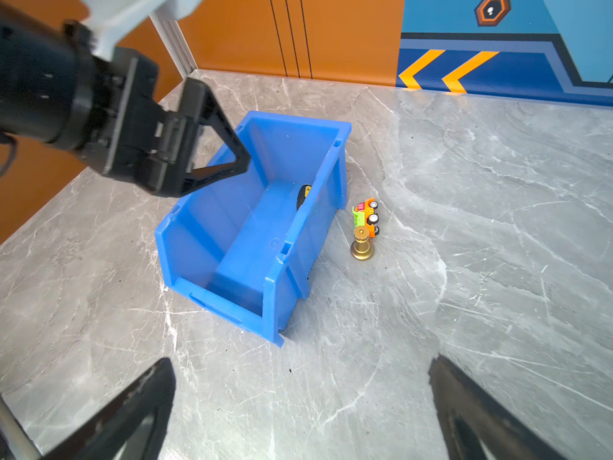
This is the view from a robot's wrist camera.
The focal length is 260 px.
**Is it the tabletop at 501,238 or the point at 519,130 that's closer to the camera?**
the tabletop at 501,238

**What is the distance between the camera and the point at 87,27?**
0.144 m

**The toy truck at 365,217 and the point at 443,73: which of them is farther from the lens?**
the point at 443,73

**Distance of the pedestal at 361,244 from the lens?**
0.322 m

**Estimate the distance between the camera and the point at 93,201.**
0.499 m

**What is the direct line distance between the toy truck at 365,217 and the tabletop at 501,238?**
0.164 m

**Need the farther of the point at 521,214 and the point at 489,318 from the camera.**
the point at 521,214

